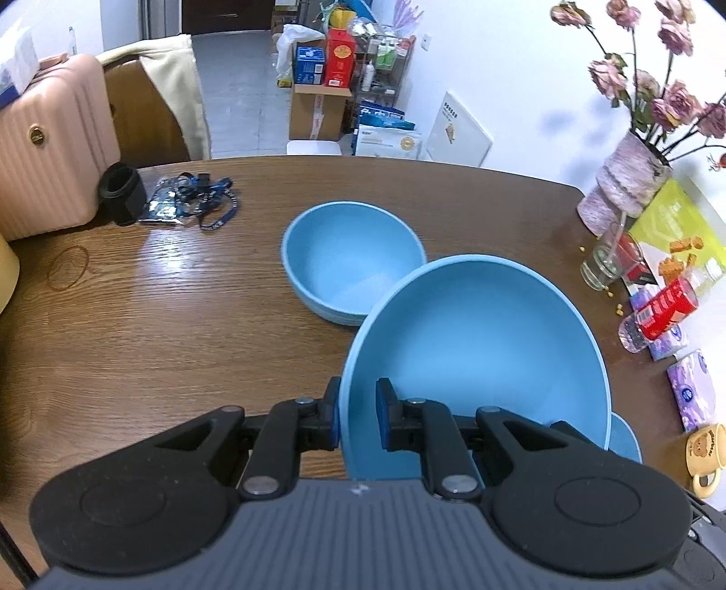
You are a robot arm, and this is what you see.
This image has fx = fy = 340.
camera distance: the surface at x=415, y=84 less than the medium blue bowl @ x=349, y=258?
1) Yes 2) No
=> 2
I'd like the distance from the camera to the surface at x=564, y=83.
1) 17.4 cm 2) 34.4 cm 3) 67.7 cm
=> 3
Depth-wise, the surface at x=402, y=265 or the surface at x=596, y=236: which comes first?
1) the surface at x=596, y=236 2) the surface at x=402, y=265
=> 2
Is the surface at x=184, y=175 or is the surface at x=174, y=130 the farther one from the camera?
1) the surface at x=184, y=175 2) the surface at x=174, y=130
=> 2
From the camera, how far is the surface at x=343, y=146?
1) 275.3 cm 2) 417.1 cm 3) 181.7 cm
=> 3
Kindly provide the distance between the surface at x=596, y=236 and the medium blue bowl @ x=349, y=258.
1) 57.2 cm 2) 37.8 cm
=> 1
